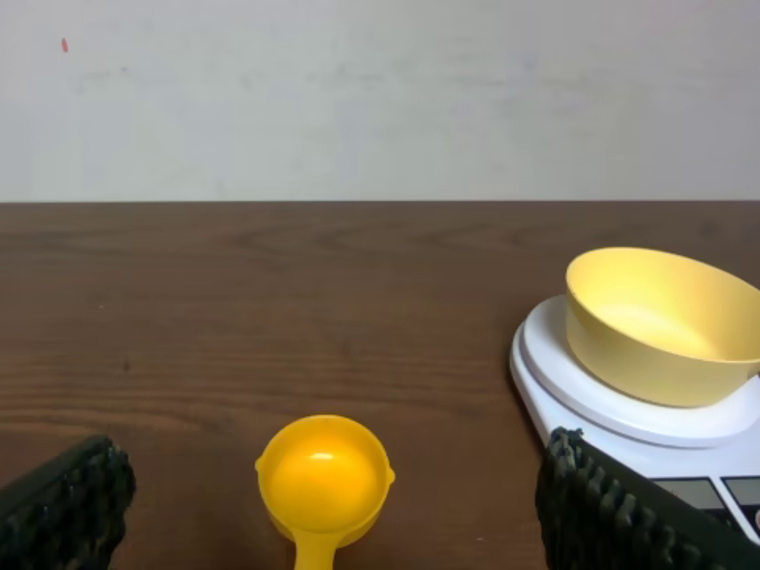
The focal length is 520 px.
<question>How far forward, along the gripper's axis, is the scale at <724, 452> from the tips of the jaws?</question>
<answer>around 14.1 centimetres</answer>
<question>Which direction and how far sideways to align the fingertips with the bright yellow scoop at <326, 475>?</question>
<answer>0.7 centimetres left</answer>
<question>How far away along the pointing direction is the pale yellow bowl at <678, 331> from the gripper fingertips?</question>
<answer>around 22.2 centimetres</answer>
<question>Work out how far left or right the pale yellow bowl at <678, 331> is from the claw.</question>
<answer>22.5 centimetres right</answer>
<question>Could you tell me how far to the left or right the scale is from the fingers?</question>
<answer>21.1 centimetres right</answer>
<question>Forward distance along the gripper's axis, fingertips to the bright yellow scoop at <326, 475>?</question>
<answer>around 12.9 centimetres</answer>
<question>wrist camera: gripper needs up or down to point at the bright yellow scoop at <326, 475>?</question>
<answer>down</answer>
